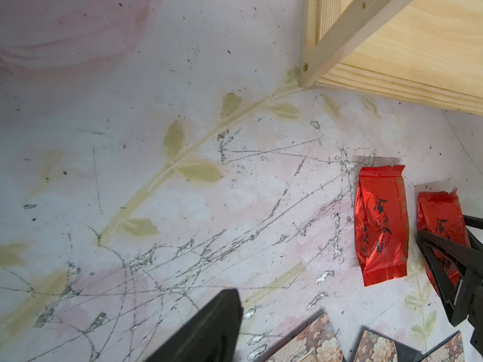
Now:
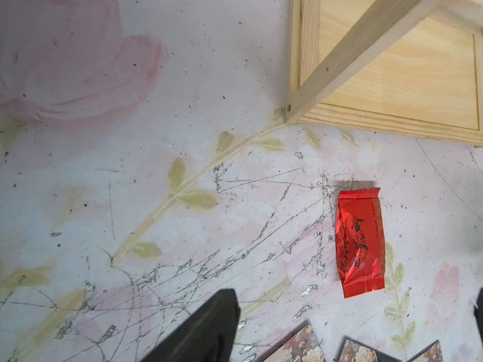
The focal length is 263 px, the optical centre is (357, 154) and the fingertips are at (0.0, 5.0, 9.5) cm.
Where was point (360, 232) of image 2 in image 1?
[383, 214]
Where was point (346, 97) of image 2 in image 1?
[370, 58]
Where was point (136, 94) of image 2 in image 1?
[124, 41]
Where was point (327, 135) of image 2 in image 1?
[347, 103]
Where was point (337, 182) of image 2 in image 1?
[358, 157]
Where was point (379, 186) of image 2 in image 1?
[403, 163]
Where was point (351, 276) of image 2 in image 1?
[372, 262]
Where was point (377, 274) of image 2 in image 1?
[399, 260]
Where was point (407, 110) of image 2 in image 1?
[437, 78]
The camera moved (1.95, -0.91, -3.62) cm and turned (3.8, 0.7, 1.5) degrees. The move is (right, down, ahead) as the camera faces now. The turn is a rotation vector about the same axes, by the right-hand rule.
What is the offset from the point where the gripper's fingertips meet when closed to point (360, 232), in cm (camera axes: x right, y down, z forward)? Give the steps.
In image 1: (383, 214)
Lens distortion: small
Corrected for the turn = (383, 214) rotated by (-3.8, -0.7, -1.5) degrees = (382, 232)
Shift in x = 382 - 360 = 22 px
Pixels from centre = 382 - 357 = 25 px
Depth = (focal length * move right - pixels from centre * move ahead) / shift = (263 * 1.95 - 25 * (-3.62)) / 22 = (512.85 - (-90.5)) / 22 = 603.35 / 22 = 27.4 cm
Right of the camera ~ 0.3 cm
Down from the camera ~ 7.6 cm
Offset = (right, down, depth) - fingertips = (0.3, 7.6, 27.4) - (0.0, 5.0, 9.5) = (0.3, 2.6, 17.9) cm
Between the fingers? no
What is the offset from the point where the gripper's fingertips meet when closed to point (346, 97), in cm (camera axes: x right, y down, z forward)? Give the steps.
In image 1: (370, 58)
Lens distortion: small, but non-square pixels can throw off triangulation
Depth ~ 28.8 cm
Right of the camera ~ -1.2 cm
Down from the camera ~ -5.9 cm
Offset = (right, down, depth) - fingertips = (-1.2, -5.9, 28.8) - (0.0, 5.0, 9.5) = (-1.2, -10.9, 19.3) cm
Between the fingers? no
